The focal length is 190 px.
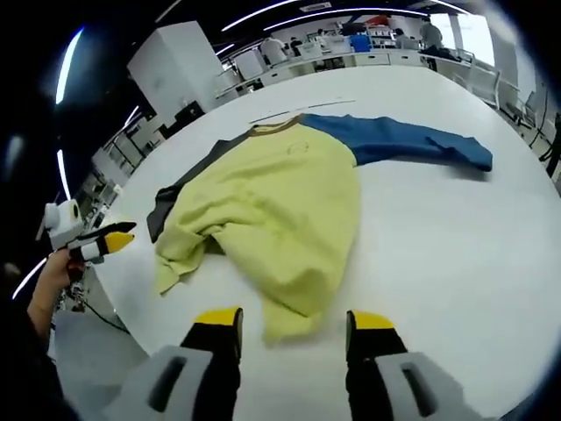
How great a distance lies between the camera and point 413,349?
88mm

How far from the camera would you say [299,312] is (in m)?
0.136

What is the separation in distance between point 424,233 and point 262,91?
978mm

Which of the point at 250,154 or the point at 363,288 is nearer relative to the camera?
the point at 363,288

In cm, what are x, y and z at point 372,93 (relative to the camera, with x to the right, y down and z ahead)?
(20.8, -33.8, 35.1)

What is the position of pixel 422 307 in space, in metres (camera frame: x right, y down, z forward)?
(0.100, 0.063, 0.103)

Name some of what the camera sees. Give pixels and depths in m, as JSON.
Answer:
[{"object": "grey sleeve", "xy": [175, 197], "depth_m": 0.342}, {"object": "blue sleeve", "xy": [403, 139], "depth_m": 0.208}]

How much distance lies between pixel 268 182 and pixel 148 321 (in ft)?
0.909

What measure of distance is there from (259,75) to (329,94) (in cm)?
202.0

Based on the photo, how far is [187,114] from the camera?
1.983 m

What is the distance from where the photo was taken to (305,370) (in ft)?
0.353

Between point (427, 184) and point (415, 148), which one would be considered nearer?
point (427, 184)

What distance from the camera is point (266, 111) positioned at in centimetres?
47.8

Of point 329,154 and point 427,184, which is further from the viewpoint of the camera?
point 329,154

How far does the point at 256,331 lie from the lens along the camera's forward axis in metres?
0.140

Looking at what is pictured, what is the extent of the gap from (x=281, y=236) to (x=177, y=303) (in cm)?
16.1

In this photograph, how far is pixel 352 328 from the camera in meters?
0.081

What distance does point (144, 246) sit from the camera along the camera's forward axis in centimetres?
30.1
